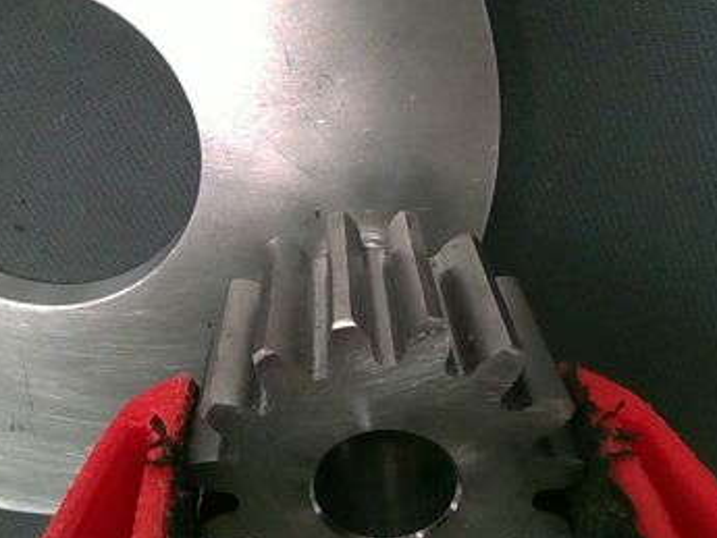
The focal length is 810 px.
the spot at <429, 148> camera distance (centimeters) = 11.5
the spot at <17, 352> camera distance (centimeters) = 12.7
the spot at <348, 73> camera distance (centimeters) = 11.0
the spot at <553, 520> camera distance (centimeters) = 8.8
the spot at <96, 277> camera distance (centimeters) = 12.8
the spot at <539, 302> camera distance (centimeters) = 13.5
